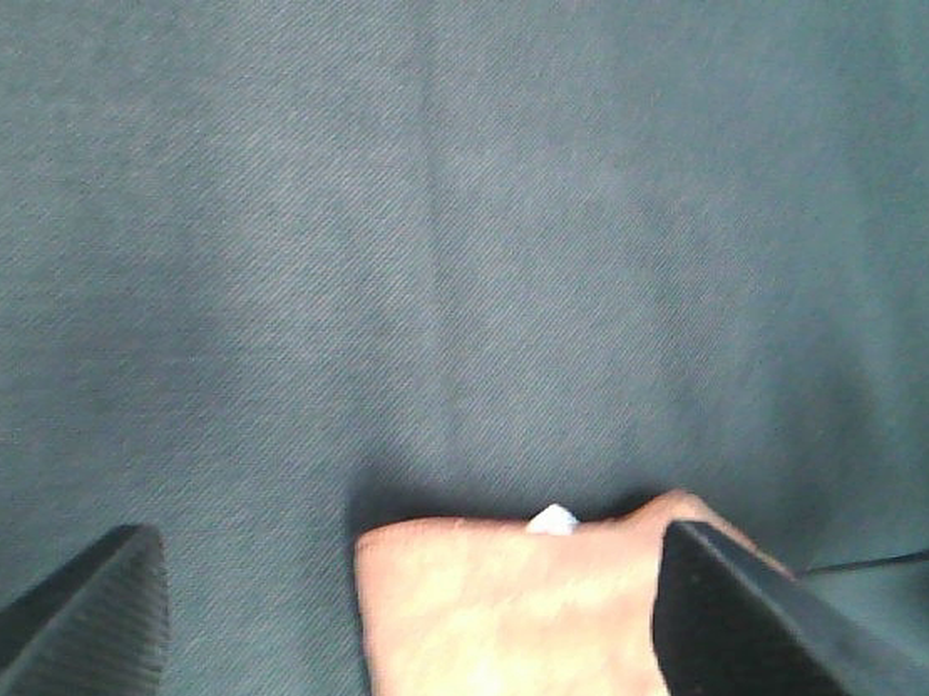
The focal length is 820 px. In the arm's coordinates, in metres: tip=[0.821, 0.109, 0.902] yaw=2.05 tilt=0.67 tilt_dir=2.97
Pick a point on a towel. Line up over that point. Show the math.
Towel: pixel (548, 653)
Spot straight below the gripper: (176, 528)
Error right in the picture ≈ 0.134 m
Error up in the picture ≈ -0.045 m
Picture right, in the arm's axes = (cos(yaw), sin(yaw)) = (cos(2.05), sin(2.05)) = (-0.461, 0.887)
Picture up, in the arm's axes = (-sin(yaw), cos(yaw)) = (-0.887, -0.461)
Move = error right × picture right + error up × picture up = 0.134 × (-0.461, 0.887) + (-0.045) × (-0.887, -0.461) = (-0.022, 0.140) m
Goal = tip + move = (0.821, 0.109) + (-0.022, 0.140) = (0.799, 0.249) m
Length of the move = √((-0.022)² + 0.140²) = 0.142 m
Lined up before moving (within 0.02 m)? 0.142 ≥ 0.02, so no
